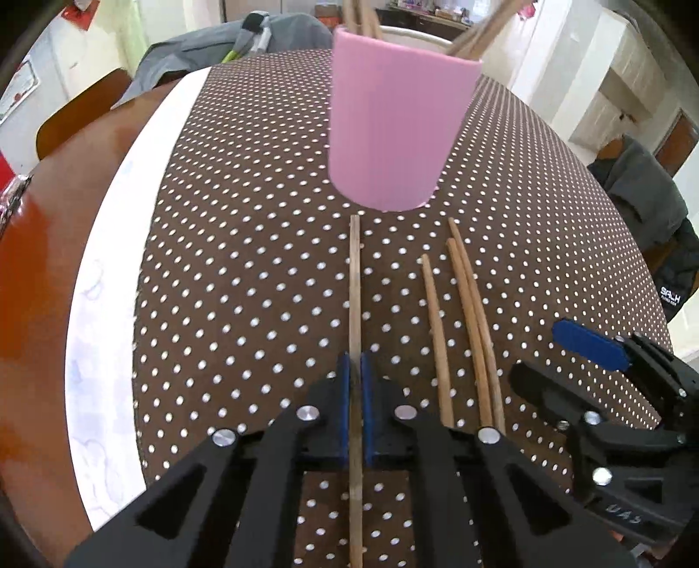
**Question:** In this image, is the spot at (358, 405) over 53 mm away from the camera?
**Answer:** Yes.

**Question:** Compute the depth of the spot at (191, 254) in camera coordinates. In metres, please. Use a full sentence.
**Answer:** Measured from the camera, the spot at (191, 254) is 0.130 m away.

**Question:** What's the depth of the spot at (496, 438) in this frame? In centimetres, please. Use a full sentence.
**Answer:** The depth of the spot at (496, 438) is 5.9 cm.

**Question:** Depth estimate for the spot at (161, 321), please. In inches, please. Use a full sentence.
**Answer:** The distance between the lens and the spot at (161, 321) is 4.4 in.

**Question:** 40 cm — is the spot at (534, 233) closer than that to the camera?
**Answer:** Yes.

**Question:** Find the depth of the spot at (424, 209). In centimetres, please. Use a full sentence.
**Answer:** Seen from the camera, the spot at (424, 209) lies at a depth of 15.6 cm.

